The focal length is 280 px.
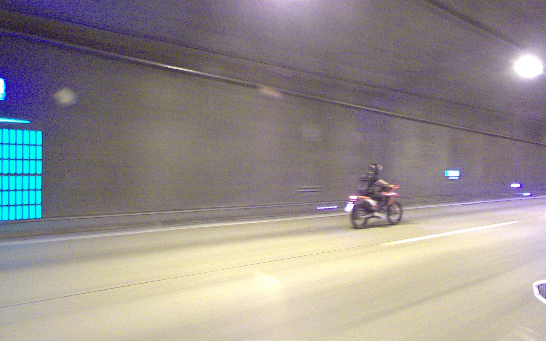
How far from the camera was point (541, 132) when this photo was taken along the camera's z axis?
81.3 feet

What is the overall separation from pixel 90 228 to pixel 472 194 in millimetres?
19909

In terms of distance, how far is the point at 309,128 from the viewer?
11.5 m

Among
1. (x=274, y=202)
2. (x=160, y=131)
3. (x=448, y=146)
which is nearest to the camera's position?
(x=160, y=131)

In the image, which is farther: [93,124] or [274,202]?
[274,202]

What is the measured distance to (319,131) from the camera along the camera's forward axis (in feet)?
38.5

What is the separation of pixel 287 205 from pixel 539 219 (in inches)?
332

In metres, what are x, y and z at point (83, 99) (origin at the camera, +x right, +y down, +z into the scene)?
(-5.13, -1.89, 7.51)

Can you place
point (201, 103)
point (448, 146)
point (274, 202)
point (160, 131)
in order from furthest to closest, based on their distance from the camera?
point (448, 146), point (274, 202), point (201, 103), point (160, 131)

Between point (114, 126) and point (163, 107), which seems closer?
point (114, 126)

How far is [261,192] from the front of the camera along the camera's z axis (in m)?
10.4

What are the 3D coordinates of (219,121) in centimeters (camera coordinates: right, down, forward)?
(-188, -168, 949)

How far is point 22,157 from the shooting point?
692 centimetres

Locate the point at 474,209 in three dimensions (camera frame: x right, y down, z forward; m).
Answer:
(8.19, 1.47, 11.50)

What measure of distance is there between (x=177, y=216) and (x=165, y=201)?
687 mm

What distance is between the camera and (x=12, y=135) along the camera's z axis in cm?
679

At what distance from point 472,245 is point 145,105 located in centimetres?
905

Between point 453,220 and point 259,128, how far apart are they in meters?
7.09

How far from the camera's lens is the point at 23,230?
644cm

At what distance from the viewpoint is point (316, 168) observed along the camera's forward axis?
38.4 feet

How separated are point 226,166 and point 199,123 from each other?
1645 mm

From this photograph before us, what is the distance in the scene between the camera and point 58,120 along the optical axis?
7.23 metres

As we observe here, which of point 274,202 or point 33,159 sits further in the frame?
point 274,202
